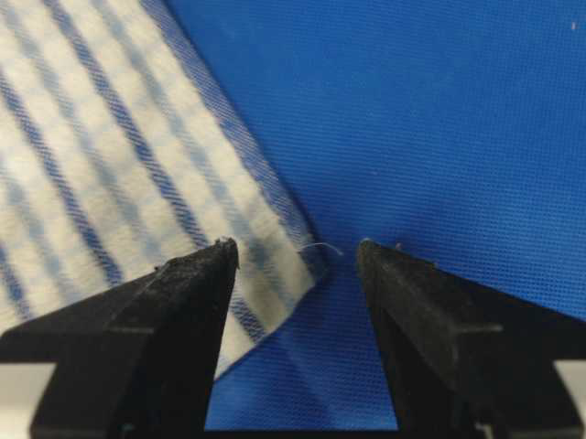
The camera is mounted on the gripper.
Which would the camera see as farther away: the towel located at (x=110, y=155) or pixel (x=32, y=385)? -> The towel located at (x=110, y=155)
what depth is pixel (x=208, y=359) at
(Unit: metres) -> 0.126 metres
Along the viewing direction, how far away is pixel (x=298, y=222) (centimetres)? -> 18.2 centimetres
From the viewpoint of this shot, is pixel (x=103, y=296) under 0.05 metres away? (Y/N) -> N
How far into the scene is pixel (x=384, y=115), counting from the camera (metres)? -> 0.192 metres
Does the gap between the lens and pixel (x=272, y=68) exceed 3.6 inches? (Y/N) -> Y
